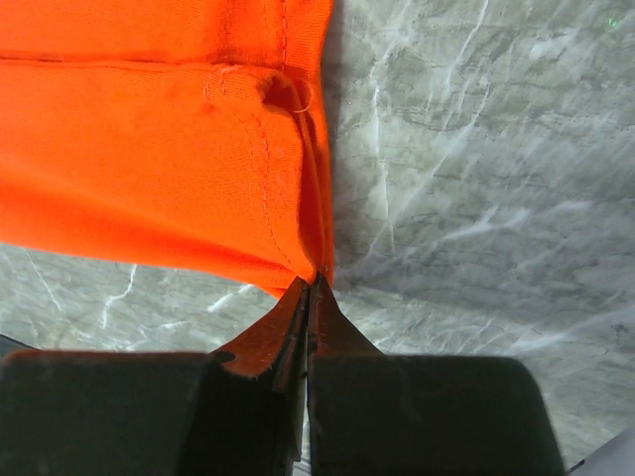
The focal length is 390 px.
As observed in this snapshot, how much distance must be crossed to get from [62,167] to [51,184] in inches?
0.72

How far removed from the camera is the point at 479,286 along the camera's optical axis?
13.7cm

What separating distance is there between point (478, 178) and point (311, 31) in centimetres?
6.2

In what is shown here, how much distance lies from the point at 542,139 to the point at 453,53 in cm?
3.3

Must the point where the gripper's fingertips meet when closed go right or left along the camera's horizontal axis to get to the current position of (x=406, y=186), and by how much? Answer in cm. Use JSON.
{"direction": "right", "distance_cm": 3.1}

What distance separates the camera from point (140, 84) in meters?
0.122

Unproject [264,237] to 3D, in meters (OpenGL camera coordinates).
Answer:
(-0.022, -0.001, -0.143)

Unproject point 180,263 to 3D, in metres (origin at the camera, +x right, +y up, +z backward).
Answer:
(-0.063, -0.012, -0.168)

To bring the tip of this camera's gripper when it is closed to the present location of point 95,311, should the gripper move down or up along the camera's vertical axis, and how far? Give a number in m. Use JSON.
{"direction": "down", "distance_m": 0.030}

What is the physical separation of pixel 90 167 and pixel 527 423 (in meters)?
0.170

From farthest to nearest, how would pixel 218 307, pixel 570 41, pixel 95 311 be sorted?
pixel 95 311 → pixel 218 307 → pixel 570 41

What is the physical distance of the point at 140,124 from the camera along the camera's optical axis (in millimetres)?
134

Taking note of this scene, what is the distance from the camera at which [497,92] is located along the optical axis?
0.098 m

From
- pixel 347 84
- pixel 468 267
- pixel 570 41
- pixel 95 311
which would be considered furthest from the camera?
pixel 95 311

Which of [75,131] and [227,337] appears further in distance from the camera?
[227,337]

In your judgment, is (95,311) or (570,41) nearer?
(570,41)

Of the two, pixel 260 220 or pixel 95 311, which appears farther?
pixel 95 311

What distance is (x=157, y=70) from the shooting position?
11.8 cm

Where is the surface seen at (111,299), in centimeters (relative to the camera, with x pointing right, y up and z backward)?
(-12.6, -3.8, -22.8)

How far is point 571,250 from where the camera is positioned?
0.387 feet

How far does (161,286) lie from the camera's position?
0.202 meters

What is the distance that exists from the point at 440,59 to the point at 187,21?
7.1cm

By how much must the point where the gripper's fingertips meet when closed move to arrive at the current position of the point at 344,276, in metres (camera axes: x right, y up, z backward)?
(0.013, 0.002, -0.006)

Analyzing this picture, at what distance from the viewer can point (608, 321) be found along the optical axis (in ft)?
0.425

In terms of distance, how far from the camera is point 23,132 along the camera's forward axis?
0.504 ft

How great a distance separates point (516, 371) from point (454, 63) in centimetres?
8.6

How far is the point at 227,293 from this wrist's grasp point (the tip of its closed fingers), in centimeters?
5.7
